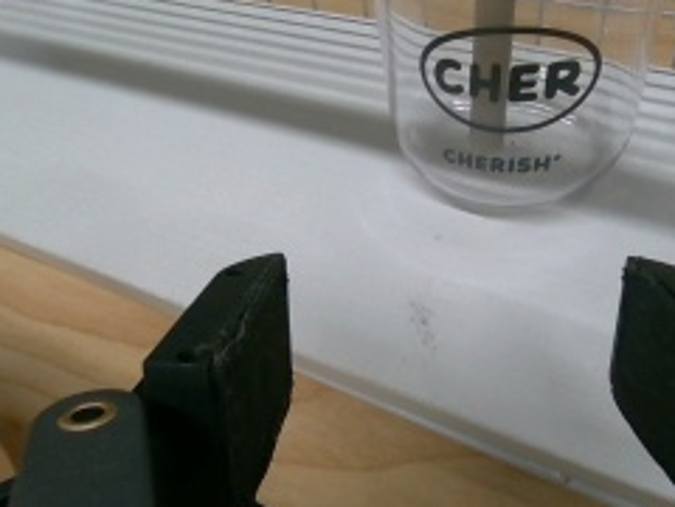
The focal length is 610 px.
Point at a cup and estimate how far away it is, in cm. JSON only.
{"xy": [516, 21], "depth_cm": 12.9}
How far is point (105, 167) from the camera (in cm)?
21.4
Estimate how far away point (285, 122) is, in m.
0.218
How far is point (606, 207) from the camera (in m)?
0.177
